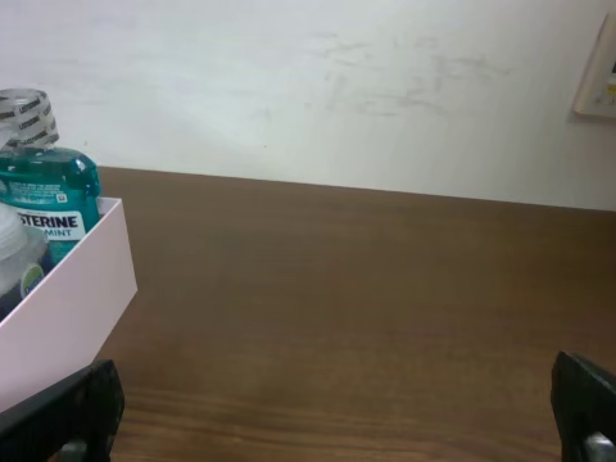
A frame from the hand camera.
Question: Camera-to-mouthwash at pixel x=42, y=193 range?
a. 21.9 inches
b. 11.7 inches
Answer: b

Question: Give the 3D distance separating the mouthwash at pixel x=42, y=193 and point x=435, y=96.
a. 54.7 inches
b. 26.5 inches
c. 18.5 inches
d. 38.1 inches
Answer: c

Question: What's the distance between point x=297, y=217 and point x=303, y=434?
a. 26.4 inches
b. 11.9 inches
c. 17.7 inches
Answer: b

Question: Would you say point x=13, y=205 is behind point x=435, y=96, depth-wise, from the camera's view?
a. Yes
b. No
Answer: b

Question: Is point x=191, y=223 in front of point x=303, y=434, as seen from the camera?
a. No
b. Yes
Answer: a

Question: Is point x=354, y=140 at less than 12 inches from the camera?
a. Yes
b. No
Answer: b

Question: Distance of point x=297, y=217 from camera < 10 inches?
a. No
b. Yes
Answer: a

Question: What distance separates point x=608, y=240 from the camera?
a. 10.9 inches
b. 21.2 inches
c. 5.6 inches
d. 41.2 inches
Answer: b

